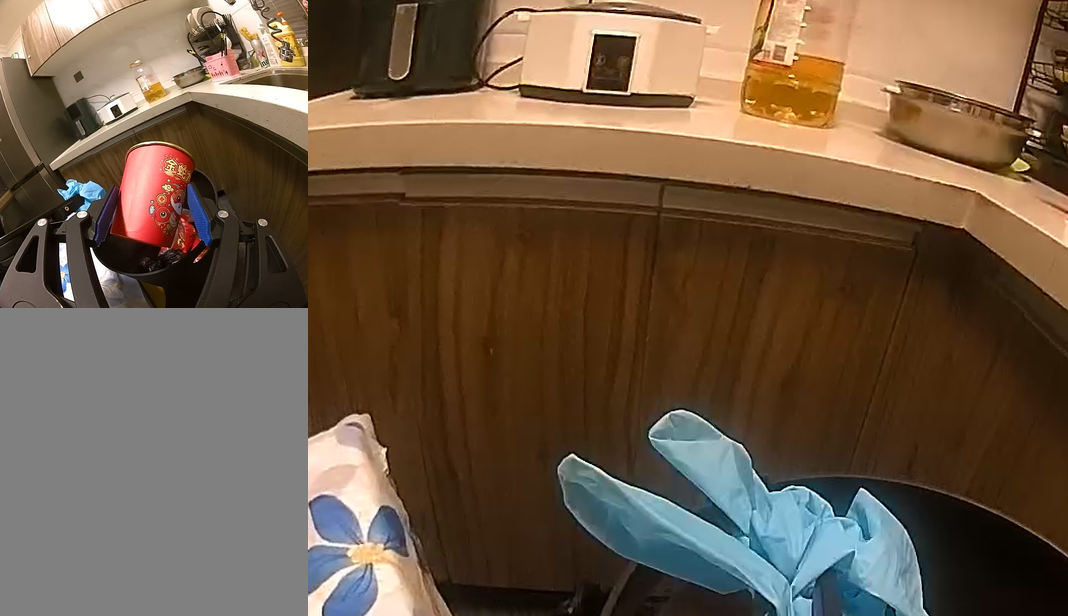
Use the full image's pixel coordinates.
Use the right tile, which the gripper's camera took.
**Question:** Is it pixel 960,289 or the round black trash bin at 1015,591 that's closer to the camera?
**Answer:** The round black trash bin at 1015,591

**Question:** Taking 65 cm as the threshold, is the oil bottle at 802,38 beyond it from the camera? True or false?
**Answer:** True

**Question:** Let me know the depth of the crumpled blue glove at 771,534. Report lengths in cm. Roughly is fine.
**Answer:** Approximately 11 cm

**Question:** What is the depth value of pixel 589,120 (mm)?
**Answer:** Approximately 666 mm

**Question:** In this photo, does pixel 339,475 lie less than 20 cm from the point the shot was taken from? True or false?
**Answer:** False

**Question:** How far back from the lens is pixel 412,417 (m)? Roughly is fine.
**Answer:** Approximately 0.76 m

